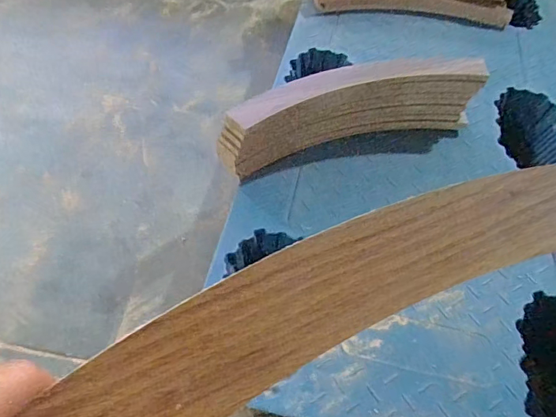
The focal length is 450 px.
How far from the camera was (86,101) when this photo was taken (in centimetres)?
101.0

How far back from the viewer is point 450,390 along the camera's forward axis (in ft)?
1.840

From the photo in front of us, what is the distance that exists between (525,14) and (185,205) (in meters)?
0.907

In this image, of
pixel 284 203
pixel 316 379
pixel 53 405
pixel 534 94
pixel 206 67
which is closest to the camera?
pixel 53 405

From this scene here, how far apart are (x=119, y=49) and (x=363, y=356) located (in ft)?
3.020

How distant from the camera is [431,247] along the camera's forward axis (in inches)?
8.24

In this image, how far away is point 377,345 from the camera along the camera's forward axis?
0.588 metres

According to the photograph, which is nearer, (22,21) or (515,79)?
(515,79)

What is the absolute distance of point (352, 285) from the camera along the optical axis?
0.195 m

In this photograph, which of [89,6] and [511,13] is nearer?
[511,13]

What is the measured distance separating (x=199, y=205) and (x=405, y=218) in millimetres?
684

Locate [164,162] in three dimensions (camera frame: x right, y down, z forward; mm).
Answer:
(-232, -95, 922)

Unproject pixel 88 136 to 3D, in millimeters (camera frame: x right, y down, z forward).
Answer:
(-399, -152, 952)

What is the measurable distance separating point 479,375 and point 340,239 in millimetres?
483

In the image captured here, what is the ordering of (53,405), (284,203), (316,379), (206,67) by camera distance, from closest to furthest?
(53,405), (316,379), (284,203), (206,67)

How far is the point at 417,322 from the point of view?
61.0 centimetres

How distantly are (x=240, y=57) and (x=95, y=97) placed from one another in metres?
0.351

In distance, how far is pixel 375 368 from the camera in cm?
57.0

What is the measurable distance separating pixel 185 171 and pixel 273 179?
0.829ft

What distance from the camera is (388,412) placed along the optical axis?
54.1cm

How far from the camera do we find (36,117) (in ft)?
3.210

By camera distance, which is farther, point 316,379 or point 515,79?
point 515,79

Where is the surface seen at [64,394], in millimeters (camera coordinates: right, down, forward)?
(-73, 64, 156)
